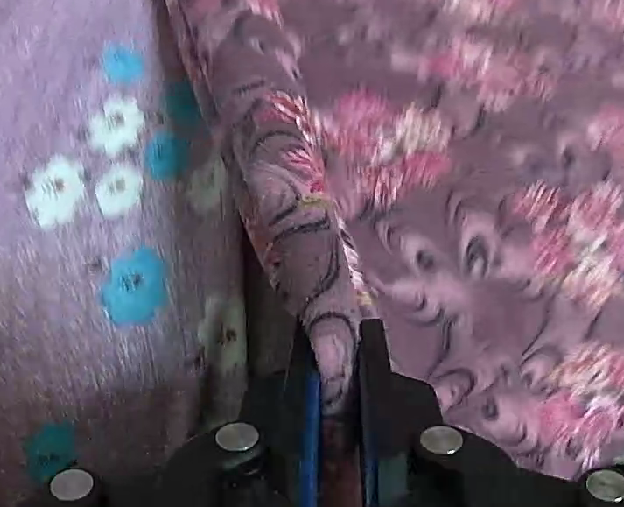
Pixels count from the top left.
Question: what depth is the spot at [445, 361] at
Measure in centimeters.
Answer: 19.1 cm, roughly.

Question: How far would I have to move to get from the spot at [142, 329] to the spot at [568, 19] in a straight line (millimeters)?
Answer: Roughly 304 mm in a straight line.

